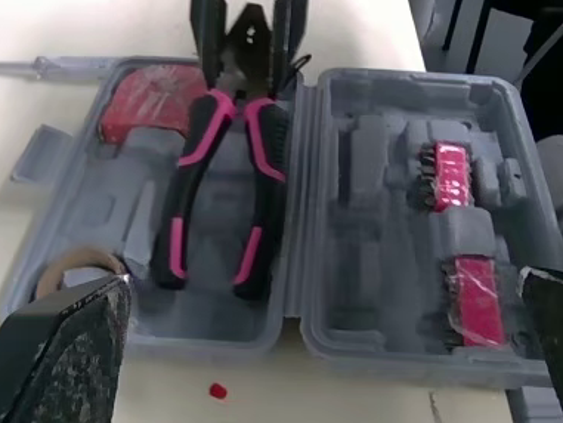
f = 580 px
> Guess how far the surface at (192,156) is from the lens.
The camera is 270 millimetres from the surface at (192,156).
> Guess how far the surface at (507,150) is from the lens.
The camera is 326 millimetres from the surface at (507,150).
> Guess how far the surface at (324,306) is from the lens.
The camera is 245 millimetres from the surface at (324,306).
> Guess how far the surface at (191,176) is from the lens.
The camera is 267 millimetres from the surface at (191,176).
> Guess how far the surface at (145,336) is from the lens.
The camera is 239 millimetres from the surface at (145,336).
> Guess how far the surface at (367,194) is from the lens.
The camera is 295 millimetres from the surface at (367,194).
> Is the surface at (259,237) more than 200 millimetres from where the picture was taken? Yes or no?
yes
